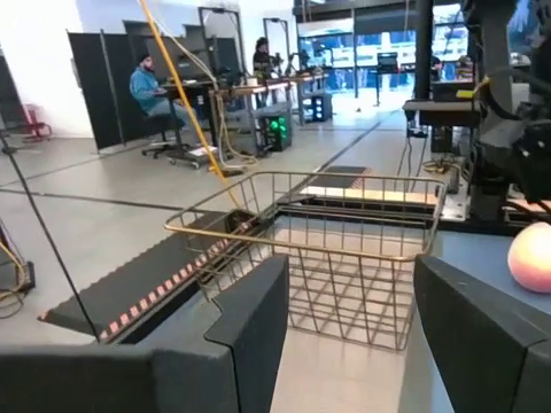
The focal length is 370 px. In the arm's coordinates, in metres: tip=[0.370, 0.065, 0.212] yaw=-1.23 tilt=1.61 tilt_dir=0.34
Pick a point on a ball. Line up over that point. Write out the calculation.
Ball: pixel (544, 254)
Where the gripper would land: below the image
Error right in the image ≈ 0.242 m
Error up in the image ≈ 0.288 m
Image right, in the arm's axes = (cos(yaw), sin(yaw)) = (cos(-1.23), sin(-1.23)) = (0.334, -0.942)
Image up, in the arm's axes = (-sin(yaw), cos(yaw)) = (0.942, 0.334)
Move = error right × image right + error up × image up = 0.242 × (0.334, -0.942) + 0.288 × (0.942, 0.334) = (0.352, -0.132) m
Goal = tip + move = (0.370, 0.065) + (0.352, -0.132) = (0.722, -0.067) m
Distance to move = √(0.352² + (-0.132)²) = 0.376 m
Lined up to begin with (within 0.02 m)? 0.376 ≥ 0.02, so no
